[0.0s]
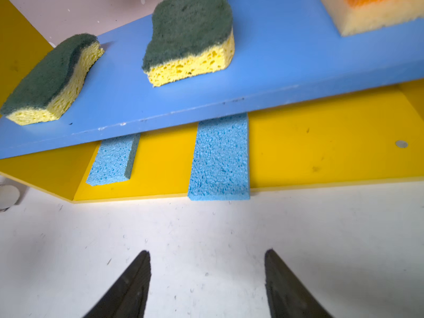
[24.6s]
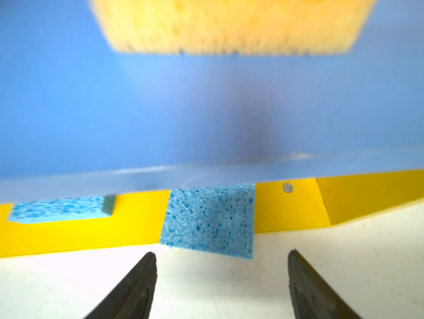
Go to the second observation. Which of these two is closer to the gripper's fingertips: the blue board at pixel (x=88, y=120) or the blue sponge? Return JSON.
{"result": "blue sponge"}
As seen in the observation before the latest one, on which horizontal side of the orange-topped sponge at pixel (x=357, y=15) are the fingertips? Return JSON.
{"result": "left"}
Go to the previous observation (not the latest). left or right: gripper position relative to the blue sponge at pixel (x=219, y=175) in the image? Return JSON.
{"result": "left"}
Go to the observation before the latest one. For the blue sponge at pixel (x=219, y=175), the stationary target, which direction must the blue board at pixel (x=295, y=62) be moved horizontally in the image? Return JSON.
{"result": "left"}
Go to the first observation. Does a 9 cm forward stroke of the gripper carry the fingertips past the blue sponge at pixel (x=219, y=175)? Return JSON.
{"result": false}
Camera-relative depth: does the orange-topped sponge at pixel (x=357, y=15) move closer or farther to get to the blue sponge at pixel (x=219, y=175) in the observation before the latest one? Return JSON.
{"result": "farther"}
